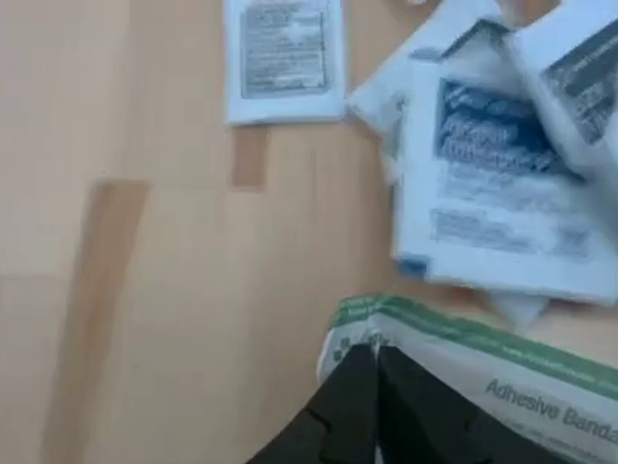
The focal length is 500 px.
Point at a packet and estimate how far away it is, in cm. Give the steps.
Position in the image: (285, 33)
Edges: (227, 62), (346, 60)
Apparent span = sqrt((346 - 227)^2 + (62 - 60)^2) = 119 px
Real span: about 3.1 cm
Distance from the camera = focal length * real span / apparent span = 500 * 3.1 / 119 = 13.0 cm
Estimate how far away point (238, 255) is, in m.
0.119
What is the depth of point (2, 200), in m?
0.127
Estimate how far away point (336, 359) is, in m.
0.111
